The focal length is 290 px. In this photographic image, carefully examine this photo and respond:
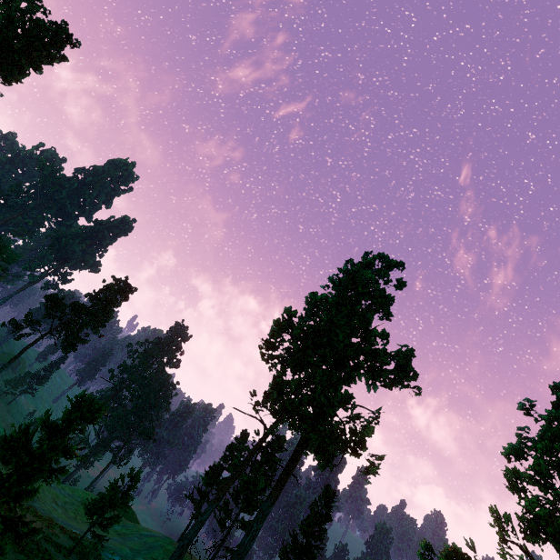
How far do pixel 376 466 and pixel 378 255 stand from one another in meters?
25.4

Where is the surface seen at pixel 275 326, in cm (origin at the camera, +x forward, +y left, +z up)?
(2862, 36, -464)

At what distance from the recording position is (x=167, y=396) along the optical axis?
72.1 metres

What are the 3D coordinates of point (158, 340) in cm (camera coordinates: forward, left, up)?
(7612, 3184, -1598)

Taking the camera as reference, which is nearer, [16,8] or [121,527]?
[16,8]

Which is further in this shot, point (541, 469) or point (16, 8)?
point (16, 8)

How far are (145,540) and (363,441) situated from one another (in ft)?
104

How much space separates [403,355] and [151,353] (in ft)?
221

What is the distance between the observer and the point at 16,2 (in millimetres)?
41152

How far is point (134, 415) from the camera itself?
220 ft

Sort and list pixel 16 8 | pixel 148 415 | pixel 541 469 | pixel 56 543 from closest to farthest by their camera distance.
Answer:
pixel 541 469 → pixel 56 543 → pixel 16 8 → pixel 148 415

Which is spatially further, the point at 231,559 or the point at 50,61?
the point at 50,61

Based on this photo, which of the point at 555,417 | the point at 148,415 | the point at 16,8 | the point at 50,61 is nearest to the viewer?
the point at 555,417

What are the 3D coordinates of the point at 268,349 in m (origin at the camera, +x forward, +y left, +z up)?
(29.26, 1.10, -7.04)

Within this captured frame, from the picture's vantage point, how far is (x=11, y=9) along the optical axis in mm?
42664

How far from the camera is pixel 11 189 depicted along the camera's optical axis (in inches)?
2950

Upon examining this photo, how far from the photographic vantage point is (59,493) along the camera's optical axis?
3633 cm

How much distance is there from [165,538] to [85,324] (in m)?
31.0

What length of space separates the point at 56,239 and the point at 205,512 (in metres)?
79.8

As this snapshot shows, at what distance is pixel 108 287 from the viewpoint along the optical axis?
149ft

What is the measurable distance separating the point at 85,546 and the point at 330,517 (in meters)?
25.3

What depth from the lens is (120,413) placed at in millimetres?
63204

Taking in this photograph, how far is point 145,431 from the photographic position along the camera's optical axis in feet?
208
